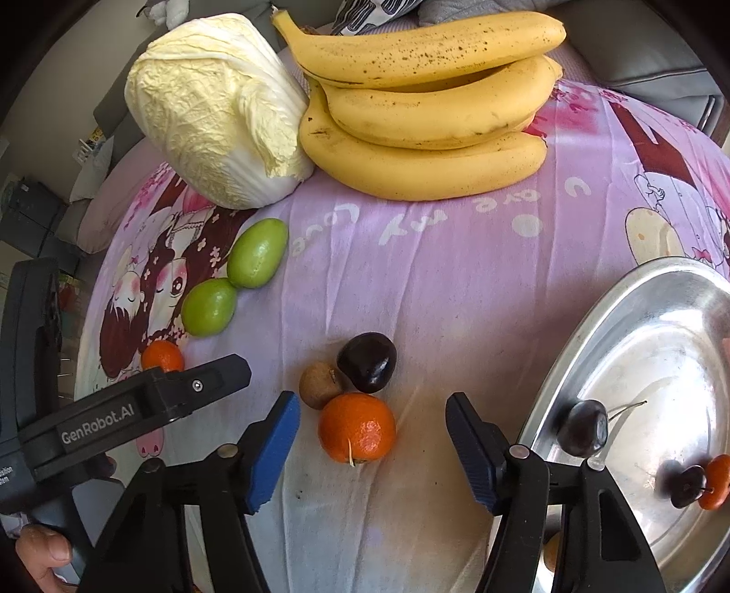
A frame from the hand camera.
1. how wide the dark cherry at (368, 357) is?
Options: 0.007 metres | 0.028 metres | 0.014 metres
0.028 metres
2. how far is it the orange at (356, 423) to the dark cherry at (368, 357)
0.033 metres
